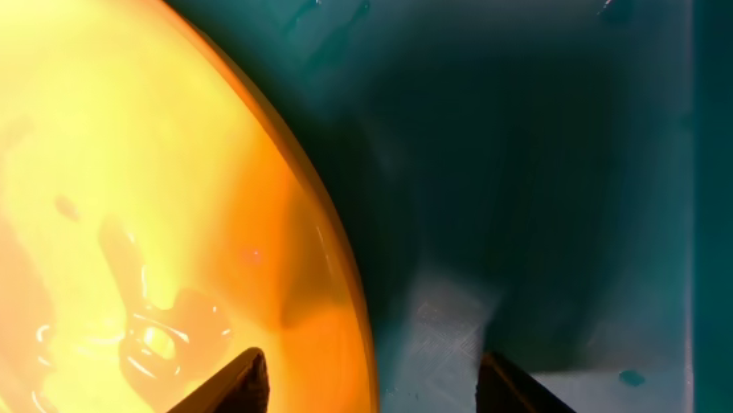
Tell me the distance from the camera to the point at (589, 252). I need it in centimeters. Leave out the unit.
8.4
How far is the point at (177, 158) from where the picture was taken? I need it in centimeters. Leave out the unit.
9.5
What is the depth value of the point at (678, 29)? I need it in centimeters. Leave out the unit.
7.0
